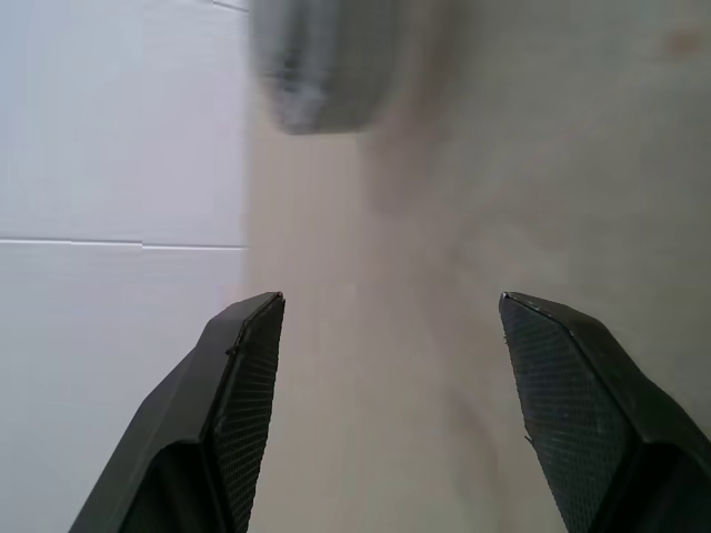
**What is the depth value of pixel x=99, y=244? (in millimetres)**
533

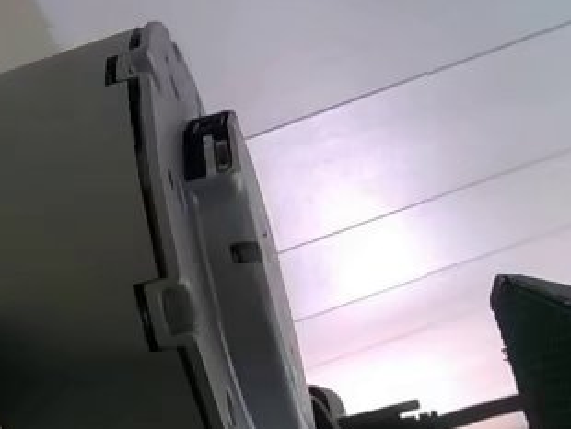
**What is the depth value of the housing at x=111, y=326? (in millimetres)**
82

